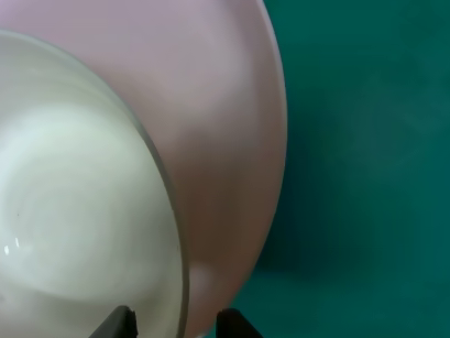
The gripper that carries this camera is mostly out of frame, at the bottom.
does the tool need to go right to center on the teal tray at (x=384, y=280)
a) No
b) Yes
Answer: b
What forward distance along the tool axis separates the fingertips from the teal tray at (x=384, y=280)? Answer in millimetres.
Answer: 22 millimetres.
